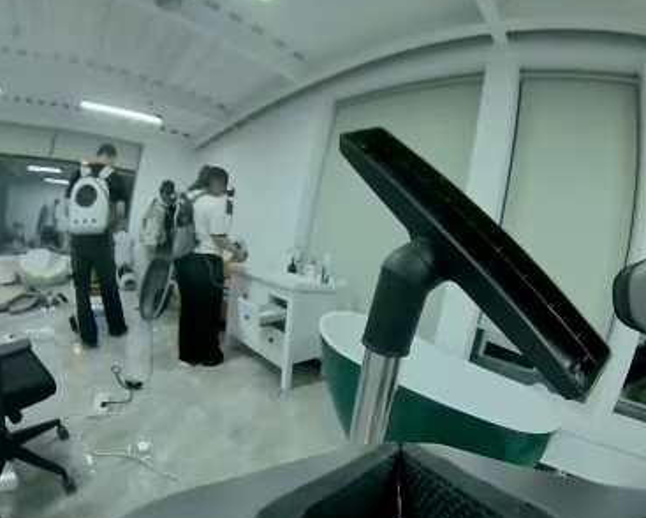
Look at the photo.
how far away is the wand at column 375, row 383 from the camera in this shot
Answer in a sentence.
It's roughly 176 millimeters from the lens.

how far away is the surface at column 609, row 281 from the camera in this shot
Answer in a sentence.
It's roughly 921 millimeters from the lens.

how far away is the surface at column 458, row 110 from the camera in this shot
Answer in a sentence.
It's roughly 1769 millimeters from the lens.

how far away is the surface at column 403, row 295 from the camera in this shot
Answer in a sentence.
It's roughly 163 millimeters from the lens.

